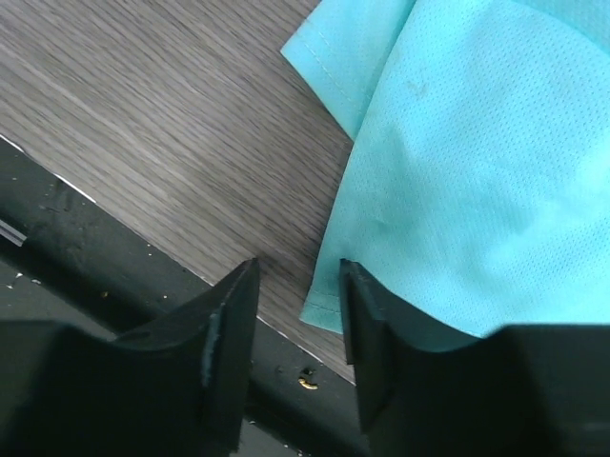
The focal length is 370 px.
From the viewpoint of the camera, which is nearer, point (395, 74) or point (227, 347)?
point (227, 347)

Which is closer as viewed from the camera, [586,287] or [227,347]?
[227,347]

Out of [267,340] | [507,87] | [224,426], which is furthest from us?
[267,340]

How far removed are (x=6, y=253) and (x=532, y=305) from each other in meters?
0.209

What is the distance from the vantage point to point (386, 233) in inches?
5.61

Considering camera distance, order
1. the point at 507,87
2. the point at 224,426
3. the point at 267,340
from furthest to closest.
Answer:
the point at 267,340 → the point at 507,87 → the point at 224,426

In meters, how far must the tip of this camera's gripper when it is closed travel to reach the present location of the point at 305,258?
0.006

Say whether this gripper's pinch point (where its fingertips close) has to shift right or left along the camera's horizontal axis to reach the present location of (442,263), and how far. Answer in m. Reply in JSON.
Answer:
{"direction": "right", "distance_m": 0.054}

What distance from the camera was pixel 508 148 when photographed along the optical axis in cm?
12.7

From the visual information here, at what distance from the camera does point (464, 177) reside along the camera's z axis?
130 mm

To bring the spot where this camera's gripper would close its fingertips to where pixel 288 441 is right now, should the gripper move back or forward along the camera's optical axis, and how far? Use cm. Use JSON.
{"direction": "forward", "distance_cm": 2.2}

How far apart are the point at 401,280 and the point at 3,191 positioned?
163 millimetres

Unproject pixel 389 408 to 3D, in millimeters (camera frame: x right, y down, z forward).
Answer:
(14, 32, 65)

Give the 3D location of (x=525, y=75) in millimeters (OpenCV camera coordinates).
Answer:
(75, -52, 126)

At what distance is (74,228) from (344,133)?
0.115m

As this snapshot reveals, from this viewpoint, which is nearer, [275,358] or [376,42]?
[376,42]

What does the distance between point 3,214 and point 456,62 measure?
18.3cm

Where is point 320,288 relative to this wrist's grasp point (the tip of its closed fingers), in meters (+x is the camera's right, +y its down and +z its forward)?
(0.009, 0.007, 0.003)

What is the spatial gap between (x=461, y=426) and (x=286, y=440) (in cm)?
15.0

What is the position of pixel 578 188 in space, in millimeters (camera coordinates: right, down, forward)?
(95, -14, 130)

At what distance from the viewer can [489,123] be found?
0.419 feet

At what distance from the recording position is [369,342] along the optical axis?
0.087m

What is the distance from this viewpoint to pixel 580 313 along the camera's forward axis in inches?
5.69

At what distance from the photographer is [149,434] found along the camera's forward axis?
0.176 ft

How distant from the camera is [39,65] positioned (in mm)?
134

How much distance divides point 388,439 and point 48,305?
14.5cm

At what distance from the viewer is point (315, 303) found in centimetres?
15.4
